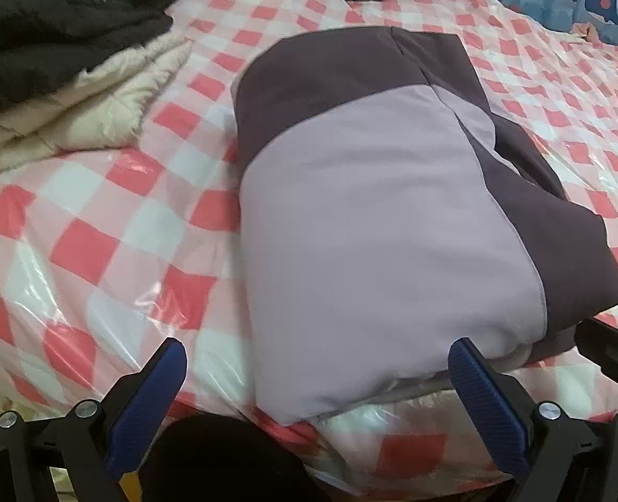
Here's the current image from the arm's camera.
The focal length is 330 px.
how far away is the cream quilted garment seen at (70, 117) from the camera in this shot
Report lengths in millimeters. 263 millimeters.
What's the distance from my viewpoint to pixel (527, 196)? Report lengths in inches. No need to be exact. Its depth is about 7 inches.
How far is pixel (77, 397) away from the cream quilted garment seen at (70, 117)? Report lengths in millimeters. 289 millimeters
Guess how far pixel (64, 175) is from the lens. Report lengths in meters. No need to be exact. Close to 0.26 meters.
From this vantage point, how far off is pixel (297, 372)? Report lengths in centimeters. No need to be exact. 17 centimeters or so.
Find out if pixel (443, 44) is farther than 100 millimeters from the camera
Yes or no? yes
